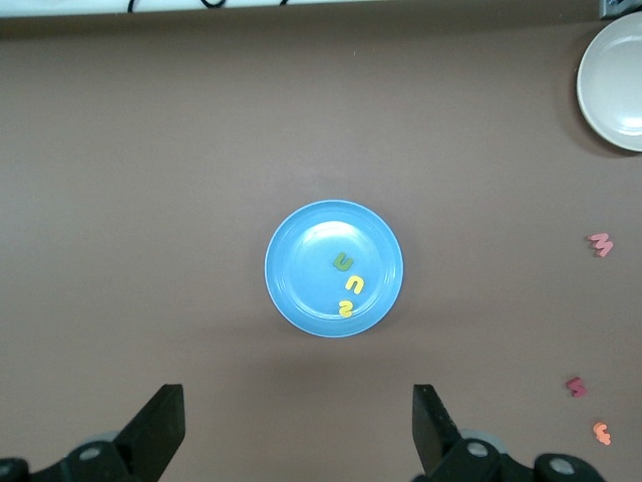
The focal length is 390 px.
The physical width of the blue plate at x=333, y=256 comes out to 19.7 centimeters.
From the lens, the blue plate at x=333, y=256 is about 57.6 centimeters away.
